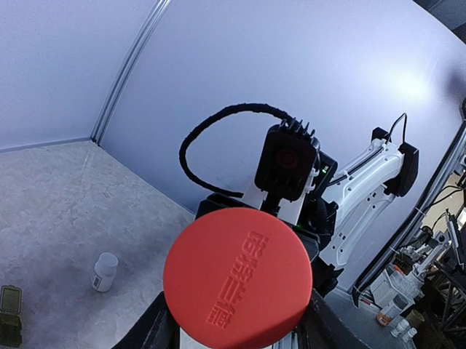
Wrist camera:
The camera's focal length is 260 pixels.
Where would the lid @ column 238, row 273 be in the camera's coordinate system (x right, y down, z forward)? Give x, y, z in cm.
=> (0.2, 3.2, 8.1)
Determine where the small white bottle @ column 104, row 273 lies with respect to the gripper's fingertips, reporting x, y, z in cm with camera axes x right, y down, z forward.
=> (-18.4, 8.8, 22.0)
